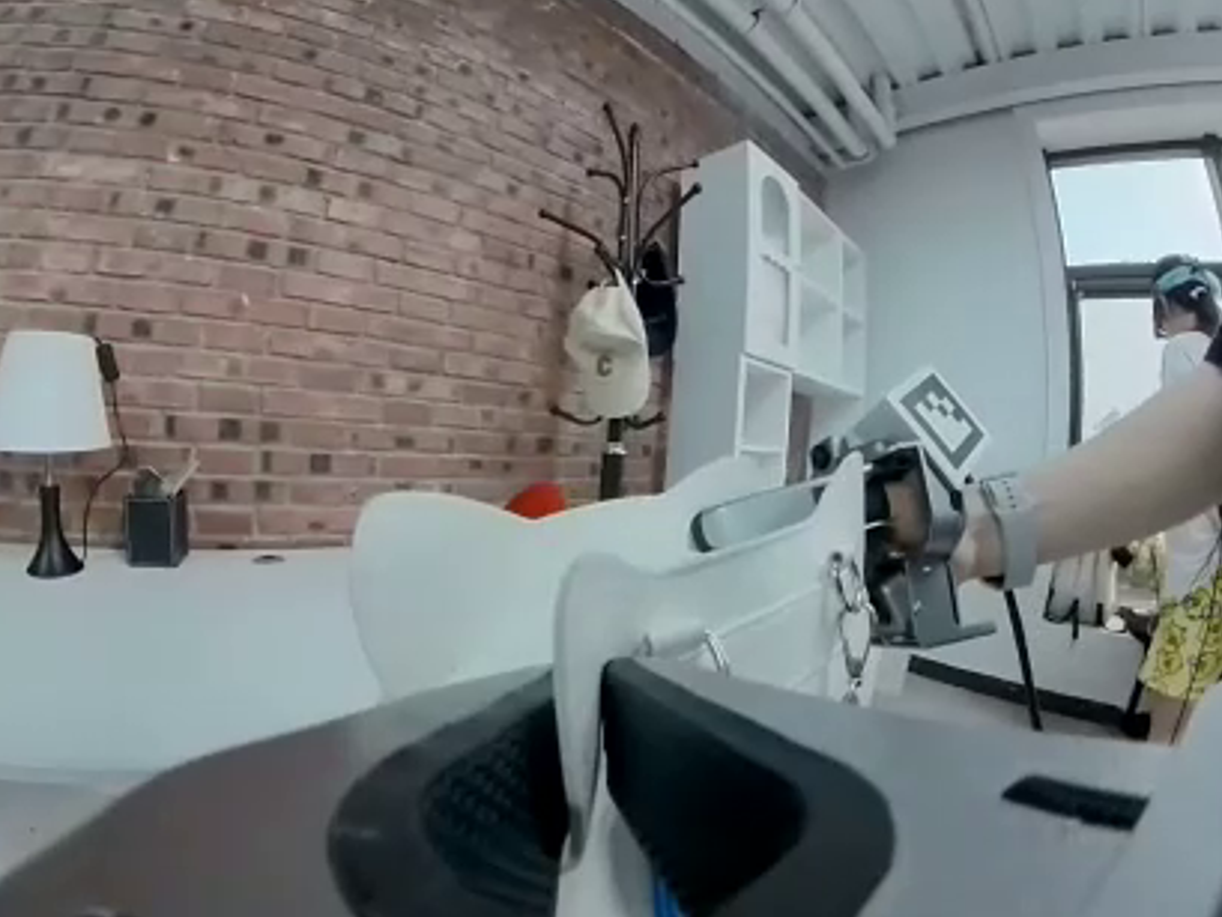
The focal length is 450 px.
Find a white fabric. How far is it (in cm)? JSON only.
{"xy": [605, 342], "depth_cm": 87.8}
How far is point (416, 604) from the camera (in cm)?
13.8
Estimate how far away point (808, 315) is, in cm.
146.7
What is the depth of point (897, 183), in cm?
183.4
